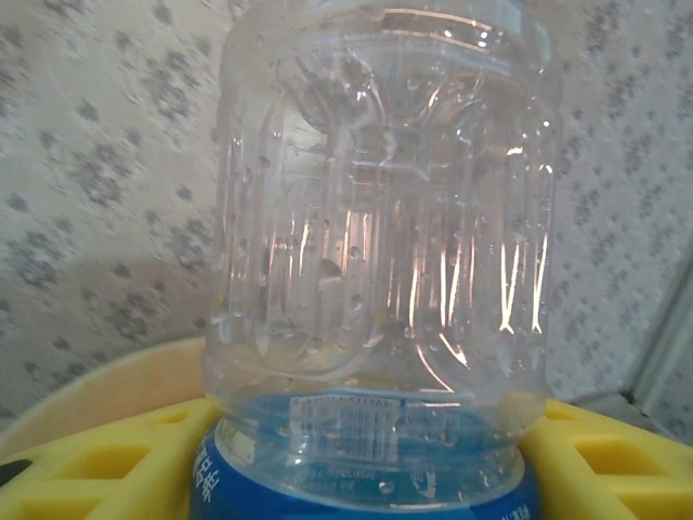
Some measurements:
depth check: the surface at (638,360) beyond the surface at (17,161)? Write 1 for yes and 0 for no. 1
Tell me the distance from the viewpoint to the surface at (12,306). Approximately 34.0 centimetres
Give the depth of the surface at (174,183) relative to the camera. Approximately 34.3 centimetres
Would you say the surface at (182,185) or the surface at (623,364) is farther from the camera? The surface at (623,364)
